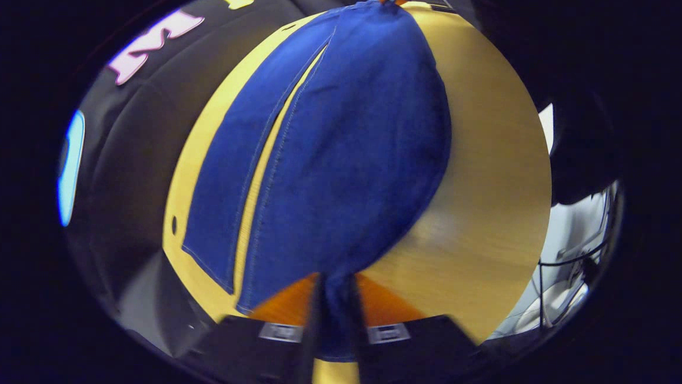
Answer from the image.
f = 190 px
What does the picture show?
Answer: A gripper with orange-tipped jaws reaches over a folded piece of dark blue denim-like fabric on a light wood-coloured table.
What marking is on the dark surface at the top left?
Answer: A pale letter M
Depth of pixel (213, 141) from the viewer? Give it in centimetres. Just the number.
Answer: 32.3
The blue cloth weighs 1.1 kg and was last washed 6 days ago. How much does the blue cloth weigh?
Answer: 1.1 kg
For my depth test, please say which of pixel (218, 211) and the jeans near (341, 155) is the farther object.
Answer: pixel (218, 211)
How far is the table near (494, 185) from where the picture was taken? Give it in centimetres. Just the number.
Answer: 11.6
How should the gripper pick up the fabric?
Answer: Pinch a loose edge of the cloth between the jaws and lift it slowly.
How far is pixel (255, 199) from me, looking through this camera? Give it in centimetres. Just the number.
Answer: 21.6
